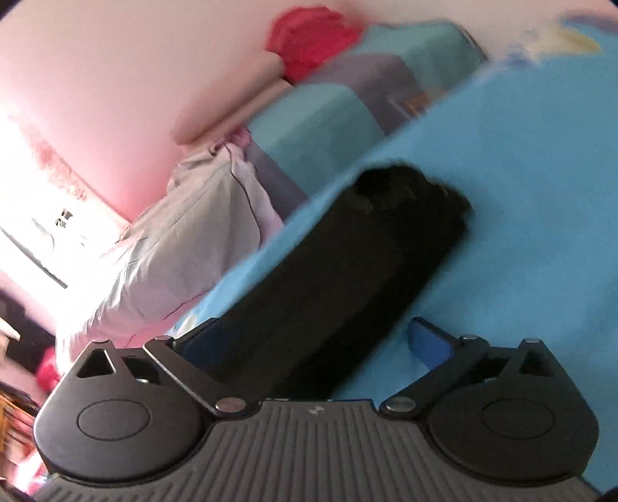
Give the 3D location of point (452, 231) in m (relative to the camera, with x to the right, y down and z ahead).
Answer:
(0.080, -0.010, 0.155)

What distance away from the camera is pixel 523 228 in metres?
0.135

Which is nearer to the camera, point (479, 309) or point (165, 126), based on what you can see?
point (479, 309)

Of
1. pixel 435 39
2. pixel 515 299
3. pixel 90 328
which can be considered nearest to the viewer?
pixel 515 299

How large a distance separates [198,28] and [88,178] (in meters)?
0.842

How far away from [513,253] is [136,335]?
914 millimetres

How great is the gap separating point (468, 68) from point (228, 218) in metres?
0.732

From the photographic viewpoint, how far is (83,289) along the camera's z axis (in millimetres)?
892

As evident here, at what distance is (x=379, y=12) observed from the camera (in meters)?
0.793

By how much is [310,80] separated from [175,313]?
79.8 centimetres

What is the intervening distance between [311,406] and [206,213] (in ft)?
2.072

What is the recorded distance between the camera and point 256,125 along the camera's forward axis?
775mm

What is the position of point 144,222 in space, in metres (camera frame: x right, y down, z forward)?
(-0.602, -0.092, 0.892)

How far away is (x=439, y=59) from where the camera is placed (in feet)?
1.857

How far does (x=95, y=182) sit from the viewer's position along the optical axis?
1052 millimetres

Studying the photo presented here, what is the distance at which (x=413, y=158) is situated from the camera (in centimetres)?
22.7

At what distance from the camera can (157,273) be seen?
66.0 centimetres

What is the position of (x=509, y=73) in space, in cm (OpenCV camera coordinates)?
(20.9, -18.9, 21.6)

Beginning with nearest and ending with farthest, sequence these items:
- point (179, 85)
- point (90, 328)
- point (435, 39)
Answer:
point (435, 39) → point (90, 328) → point (179, 85)

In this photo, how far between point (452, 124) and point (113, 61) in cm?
126.8

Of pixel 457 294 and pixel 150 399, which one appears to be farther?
pixel 457 294

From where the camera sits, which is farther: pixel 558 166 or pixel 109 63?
pixel 109 63

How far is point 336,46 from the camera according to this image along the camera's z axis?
34.01 inches
